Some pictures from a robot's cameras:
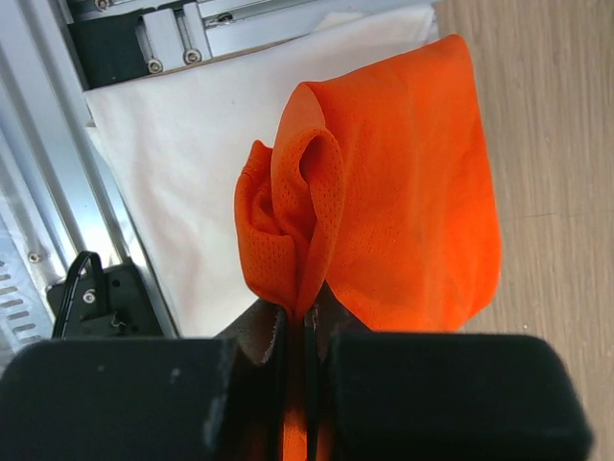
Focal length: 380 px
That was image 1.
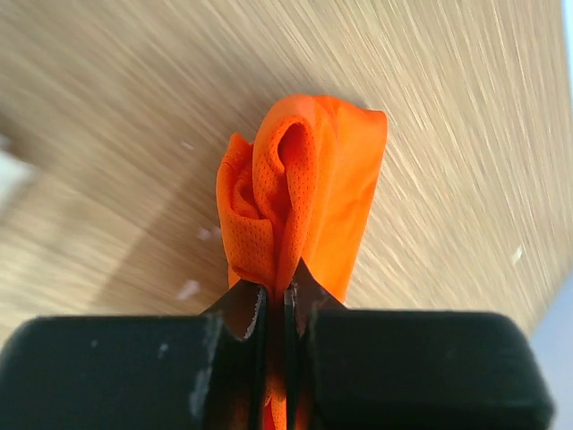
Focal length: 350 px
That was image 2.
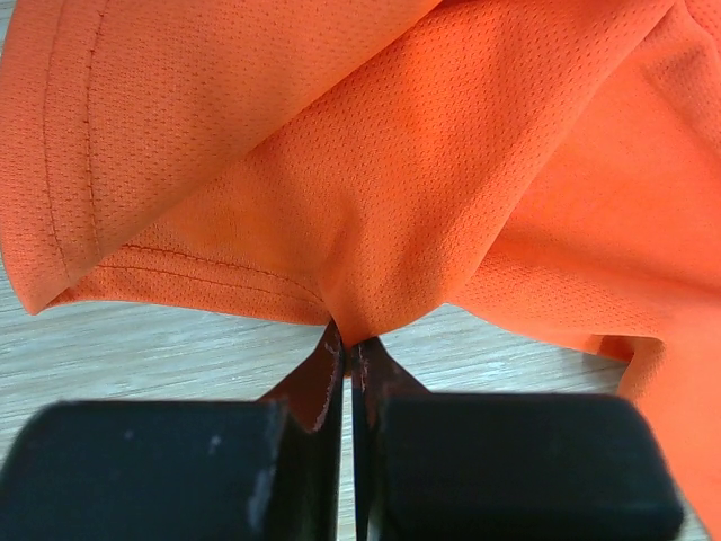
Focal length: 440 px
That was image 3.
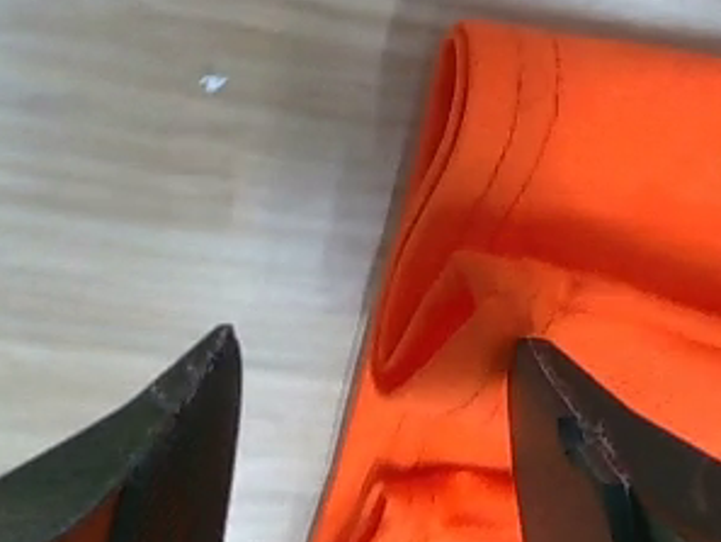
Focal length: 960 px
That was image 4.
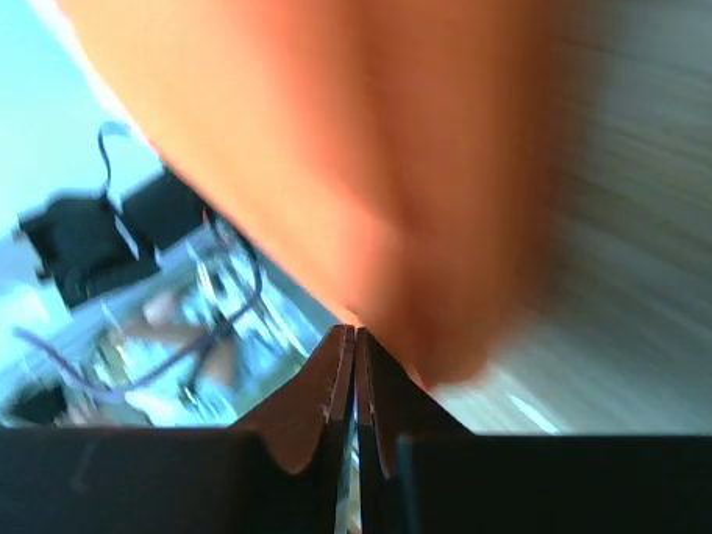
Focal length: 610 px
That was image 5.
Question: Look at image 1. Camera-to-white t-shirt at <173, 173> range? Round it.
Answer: Approximately 26 centimeters

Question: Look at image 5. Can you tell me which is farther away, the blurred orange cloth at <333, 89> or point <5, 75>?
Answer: Point <5, 75>

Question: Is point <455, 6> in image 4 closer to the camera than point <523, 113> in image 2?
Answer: Yes

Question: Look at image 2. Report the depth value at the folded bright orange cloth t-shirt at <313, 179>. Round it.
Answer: Approximately 11 centimeters

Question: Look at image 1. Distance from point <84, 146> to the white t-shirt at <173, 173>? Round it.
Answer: Approximately 7 centimeters

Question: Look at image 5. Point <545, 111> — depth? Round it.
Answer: Approximately 6 centimeters

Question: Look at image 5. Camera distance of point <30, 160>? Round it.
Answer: Approximately 76 centimeters

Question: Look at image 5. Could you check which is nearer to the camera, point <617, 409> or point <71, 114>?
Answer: Point <617, 409>

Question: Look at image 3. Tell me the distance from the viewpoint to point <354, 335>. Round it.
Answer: Approximately 12 centimeters

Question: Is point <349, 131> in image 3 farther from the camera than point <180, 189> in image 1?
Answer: No

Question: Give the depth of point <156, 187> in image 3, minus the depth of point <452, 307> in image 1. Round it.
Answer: -15 centimeters

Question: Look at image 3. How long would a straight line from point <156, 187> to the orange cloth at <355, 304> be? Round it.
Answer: Approximately 6 centimeters

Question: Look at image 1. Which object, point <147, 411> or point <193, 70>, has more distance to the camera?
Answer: Point <193, 70>

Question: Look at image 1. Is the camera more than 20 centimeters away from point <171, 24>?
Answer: Yes

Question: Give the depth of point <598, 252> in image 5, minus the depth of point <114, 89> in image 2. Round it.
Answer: -11 centimeters

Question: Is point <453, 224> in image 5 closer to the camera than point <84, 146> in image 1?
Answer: Yes

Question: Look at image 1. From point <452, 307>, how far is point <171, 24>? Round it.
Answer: Approximately 28 centimeters

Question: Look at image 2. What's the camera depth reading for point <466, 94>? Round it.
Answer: Approximately 35 centimeters

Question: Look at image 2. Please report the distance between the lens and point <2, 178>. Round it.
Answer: Approximately 15 centimeters

